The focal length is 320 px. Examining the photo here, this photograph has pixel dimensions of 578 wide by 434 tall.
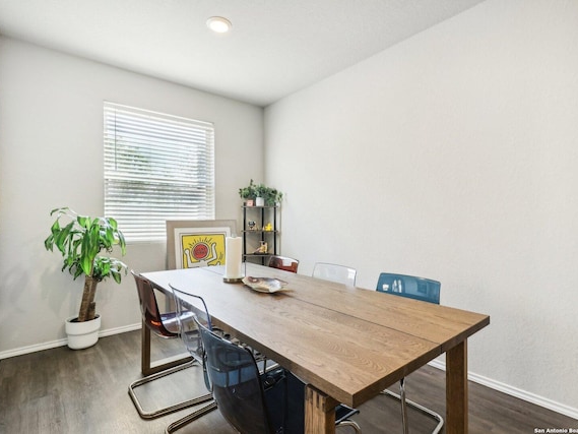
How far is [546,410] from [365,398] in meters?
1.90

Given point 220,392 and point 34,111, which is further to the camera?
point 34,111

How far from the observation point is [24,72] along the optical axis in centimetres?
289

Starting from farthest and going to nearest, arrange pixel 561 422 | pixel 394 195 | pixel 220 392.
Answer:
pixel 394 195, pixel 561 422, pixel 220 392

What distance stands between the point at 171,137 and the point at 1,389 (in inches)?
104

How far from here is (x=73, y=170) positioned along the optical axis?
3118 millimetres

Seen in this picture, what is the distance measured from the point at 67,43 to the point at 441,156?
11.0 ft

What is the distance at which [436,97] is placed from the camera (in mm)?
2534

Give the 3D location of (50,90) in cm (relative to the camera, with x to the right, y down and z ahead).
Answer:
(-220, -116, 300)

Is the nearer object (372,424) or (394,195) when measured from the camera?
(372,424)

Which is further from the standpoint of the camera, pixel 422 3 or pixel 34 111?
pixel 34 111

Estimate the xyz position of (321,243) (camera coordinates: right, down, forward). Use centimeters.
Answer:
(37, 30, 360)

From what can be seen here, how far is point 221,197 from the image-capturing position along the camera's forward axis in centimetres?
413

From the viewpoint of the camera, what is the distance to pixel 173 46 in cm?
288

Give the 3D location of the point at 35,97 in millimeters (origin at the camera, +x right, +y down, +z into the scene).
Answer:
(-2283, -1079, 2932)

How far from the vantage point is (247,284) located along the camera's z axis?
2.00m

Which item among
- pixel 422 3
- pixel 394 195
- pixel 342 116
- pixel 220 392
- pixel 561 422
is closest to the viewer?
pixel 220 392

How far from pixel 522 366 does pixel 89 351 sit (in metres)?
3.42

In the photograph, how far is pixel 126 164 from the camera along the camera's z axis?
3411 millimetres

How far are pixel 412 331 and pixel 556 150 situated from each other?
5.22 ft

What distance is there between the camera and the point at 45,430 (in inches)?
71.4

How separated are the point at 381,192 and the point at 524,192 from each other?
112cm

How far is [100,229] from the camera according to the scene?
111 inches
